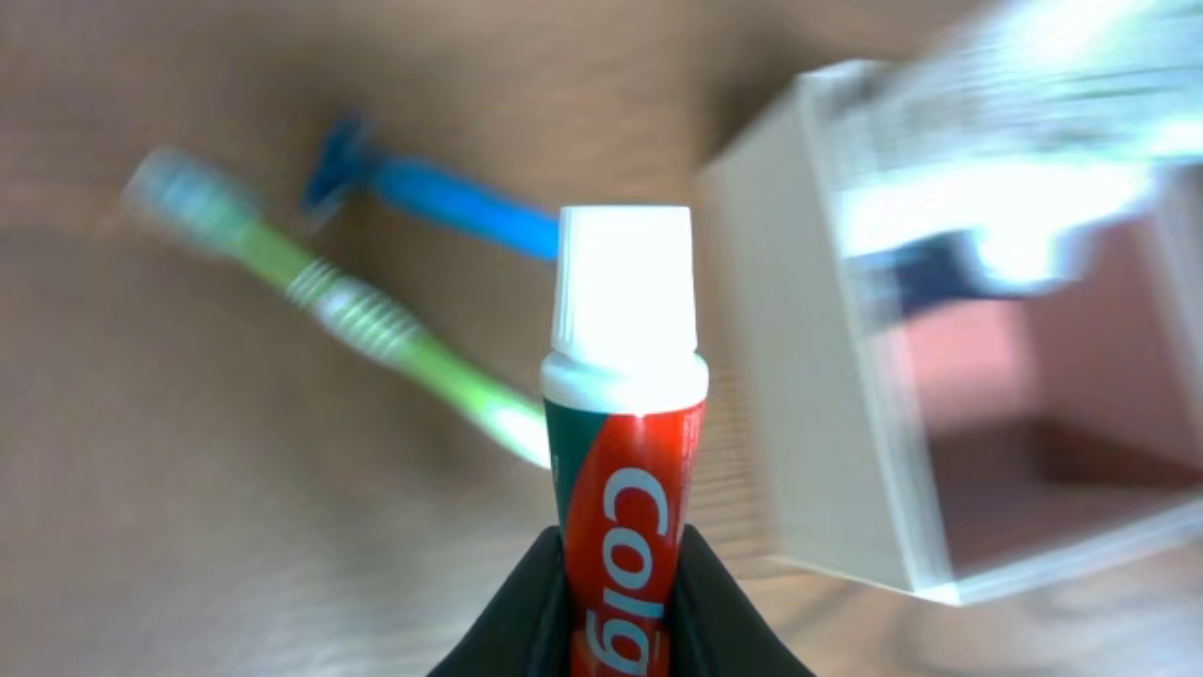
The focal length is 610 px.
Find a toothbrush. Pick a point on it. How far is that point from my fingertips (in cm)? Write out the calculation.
Where the fingertips would meet: at (600, 555), depth ≈ 9.5 cm
Toothbrush: at (194, 198), depth ≈ 23.4 cm
Ahead = object depth - fingertip depth = 23.4 - 9.5 = 13.9 cm
Right of the fingertips ≈ -15.9 cm
Down from the fingertips ≈ -8.8 cm
Straight-line distance = √(ahead² + right² + down²) = √(13.9² + (-15.9)² + (-8.8)²) = 22.9 cm
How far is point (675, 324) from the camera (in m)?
0.071
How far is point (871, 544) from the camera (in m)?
0.215
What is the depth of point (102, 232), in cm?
22.3
